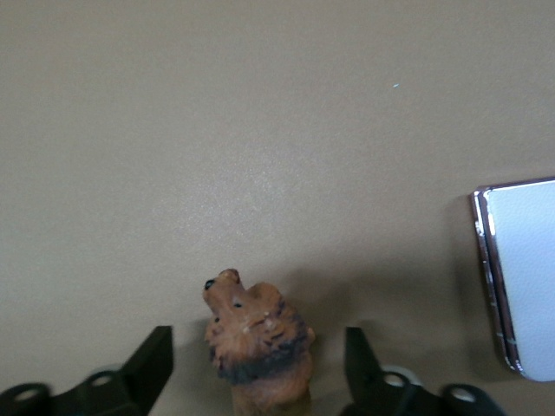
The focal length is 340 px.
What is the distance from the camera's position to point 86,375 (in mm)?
176

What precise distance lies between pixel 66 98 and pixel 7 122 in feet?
0.124

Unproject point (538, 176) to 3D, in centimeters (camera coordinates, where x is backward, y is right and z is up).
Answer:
(-15.9, 12.3, 1.7)

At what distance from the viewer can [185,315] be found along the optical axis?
172 mm

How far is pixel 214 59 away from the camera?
0.180 meters

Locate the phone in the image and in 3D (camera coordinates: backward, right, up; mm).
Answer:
[520, 277], at (-147, 106, -29)

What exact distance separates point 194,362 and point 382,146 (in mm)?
145

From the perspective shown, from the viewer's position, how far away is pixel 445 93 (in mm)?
166

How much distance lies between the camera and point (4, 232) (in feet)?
0.612

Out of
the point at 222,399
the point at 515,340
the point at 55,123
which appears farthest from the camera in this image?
the point at 55,123

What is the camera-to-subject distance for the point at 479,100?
16.4 centimetres

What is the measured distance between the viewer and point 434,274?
161 millimetres

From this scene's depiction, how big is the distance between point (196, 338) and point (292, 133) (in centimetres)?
11.6

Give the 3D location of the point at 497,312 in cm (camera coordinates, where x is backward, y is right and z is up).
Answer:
(-15.3, 10.0, -4.6)

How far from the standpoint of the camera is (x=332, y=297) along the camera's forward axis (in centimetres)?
16.5

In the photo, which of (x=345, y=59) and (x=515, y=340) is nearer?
(x=515, y=340)

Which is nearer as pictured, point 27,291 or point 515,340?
point 515,340

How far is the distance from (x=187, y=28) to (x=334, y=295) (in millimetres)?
162
